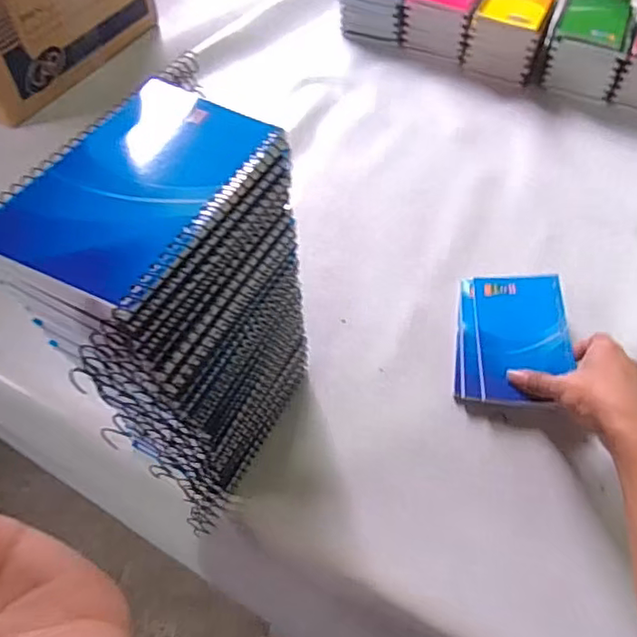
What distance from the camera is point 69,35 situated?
67.7 centimetres

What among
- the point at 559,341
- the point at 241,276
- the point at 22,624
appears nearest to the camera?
the point at 22,624

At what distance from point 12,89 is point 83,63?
0.360 ft

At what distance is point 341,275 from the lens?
57.4 cm

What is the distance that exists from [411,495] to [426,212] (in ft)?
1.024

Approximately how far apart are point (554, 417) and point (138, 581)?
0.975 m

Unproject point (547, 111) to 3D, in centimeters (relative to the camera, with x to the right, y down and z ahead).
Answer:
(29.7, -26.7, 70.8)

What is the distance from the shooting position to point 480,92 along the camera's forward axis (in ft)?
2.377

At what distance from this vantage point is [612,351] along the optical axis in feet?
1.445

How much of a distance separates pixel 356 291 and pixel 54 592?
403 mm

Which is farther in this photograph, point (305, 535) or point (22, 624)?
point (305, 535)

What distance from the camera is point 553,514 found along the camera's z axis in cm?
44.3

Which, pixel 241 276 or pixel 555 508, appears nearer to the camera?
pixel 241 276

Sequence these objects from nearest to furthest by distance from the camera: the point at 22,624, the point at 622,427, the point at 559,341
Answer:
the point at 22,624
the point at 622,427
the point at 559,341

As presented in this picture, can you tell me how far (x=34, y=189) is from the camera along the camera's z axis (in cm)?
26.6

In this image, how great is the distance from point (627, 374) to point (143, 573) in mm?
1050

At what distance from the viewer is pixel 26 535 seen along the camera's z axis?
20.5 cm

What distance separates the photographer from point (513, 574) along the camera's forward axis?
0.422 meters

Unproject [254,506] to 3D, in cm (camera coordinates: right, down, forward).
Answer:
(-4.8, 14.4, 44.8)

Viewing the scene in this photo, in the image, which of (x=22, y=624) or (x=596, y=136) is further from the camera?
(x=596, y=136)

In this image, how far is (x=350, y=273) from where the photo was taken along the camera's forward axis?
1.893ft

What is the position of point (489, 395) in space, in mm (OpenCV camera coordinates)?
(148, 65, 483)

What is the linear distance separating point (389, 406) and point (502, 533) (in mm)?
133
